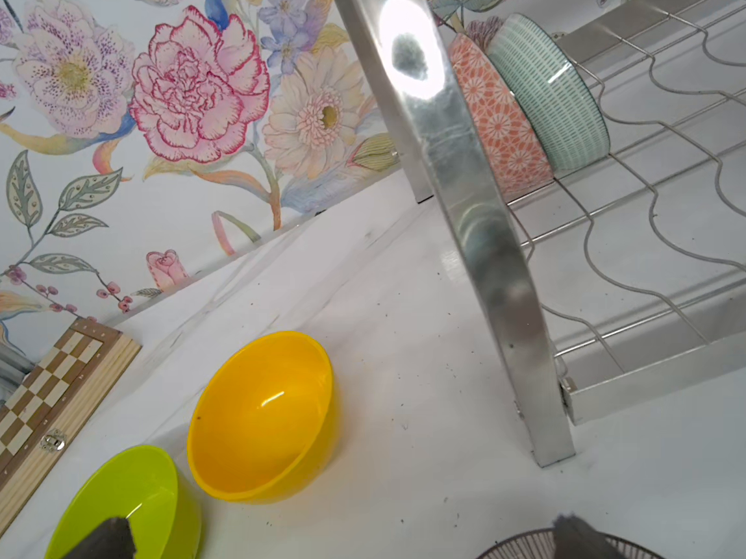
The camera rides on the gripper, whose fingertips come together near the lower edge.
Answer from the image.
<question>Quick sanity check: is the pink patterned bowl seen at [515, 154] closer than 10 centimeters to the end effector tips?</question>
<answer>no</answer>
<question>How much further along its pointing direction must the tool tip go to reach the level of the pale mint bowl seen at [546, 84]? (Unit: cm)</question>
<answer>23 centimeters</answer>
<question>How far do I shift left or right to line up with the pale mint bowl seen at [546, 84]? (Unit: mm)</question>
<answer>right 126 millimeters</answer>
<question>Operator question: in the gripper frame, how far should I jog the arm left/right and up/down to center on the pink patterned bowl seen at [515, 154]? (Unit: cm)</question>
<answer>right 11 centimeters and up 4 centimeters</answer>
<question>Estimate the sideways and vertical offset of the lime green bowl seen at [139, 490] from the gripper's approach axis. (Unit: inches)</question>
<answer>left 6 inches and down 7 inches</answer>
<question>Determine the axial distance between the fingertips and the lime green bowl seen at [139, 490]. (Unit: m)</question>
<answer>0.18 meters</answer>
